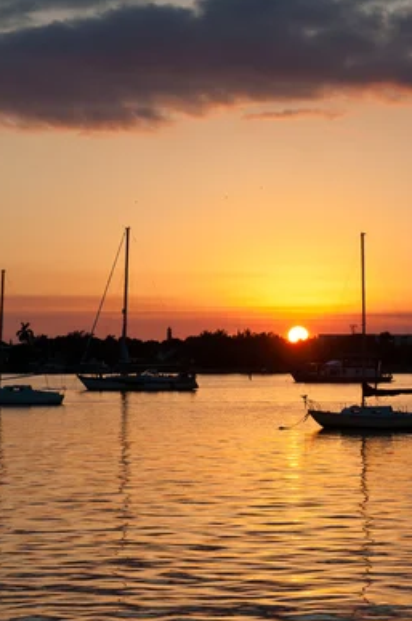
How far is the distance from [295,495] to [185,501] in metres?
6.07

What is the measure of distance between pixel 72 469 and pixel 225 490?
1423 centimetres

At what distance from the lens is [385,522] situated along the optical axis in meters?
49.2

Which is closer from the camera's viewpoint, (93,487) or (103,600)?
(103,600)

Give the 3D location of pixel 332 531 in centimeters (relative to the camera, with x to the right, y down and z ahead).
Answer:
(417, 728, 4605)

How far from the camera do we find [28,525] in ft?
155

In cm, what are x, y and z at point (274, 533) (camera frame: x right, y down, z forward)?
(222, 718, 4512)

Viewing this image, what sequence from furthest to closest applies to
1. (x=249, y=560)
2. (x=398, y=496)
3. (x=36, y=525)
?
(x=398, y=496)
(x=36, y=525)
(x=249, y=560)

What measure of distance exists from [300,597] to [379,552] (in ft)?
27.5

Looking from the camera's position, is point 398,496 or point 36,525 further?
point 398,496

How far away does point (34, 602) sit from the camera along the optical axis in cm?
3204

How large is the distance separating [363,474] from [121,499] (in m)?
19.9

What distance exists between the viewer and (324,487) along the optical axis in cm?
6409

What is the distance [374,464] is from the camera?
79690mm

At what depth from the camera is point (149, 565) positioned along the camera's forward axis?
125ft

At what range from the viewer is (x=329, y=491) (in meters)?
61.7

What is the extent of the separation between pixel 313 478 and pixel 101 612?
38481 millimetres

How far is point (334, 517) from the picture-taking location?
50.9 m

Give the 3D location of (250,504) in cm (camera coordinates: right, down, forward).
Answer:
(177, 762, 5500)

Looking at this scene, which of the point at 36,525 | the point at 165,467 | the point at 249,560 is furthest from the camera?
the point at 165,467

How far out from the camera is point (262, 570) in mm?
36889

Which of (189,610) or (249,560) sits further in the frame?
(249,560)

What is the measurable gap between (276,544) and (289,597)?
30.9 ft
